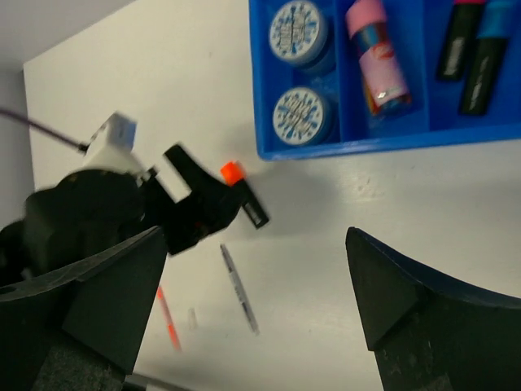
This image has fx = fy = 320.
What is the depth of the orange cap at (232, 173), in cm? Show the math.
Physical size ≈ 3.0 cm
Endpoints: (227, 164), (237, 182)
Size in pixels = √((237 - 227)² + (182 - 164)²) = 21 px
Depth = focal length · physical size / size in pixels = 320 · 3.0 / 21 = 45.7 cm
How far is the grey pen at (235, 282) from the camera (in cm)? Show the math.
Physical size ≈ 14.4 cm
Endpoints: (220, 244), (257, 334)
Size in pixels = √((257 - 220)² + (334 - 244)²) = 97 px
Depth = focal length · physical size / size in pixels = 320 · 14.4 / 97 = 47.5 cm
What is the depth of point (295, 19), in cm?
34.0
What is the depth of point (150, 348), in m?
0.596
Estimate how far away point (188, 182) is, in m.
0.330
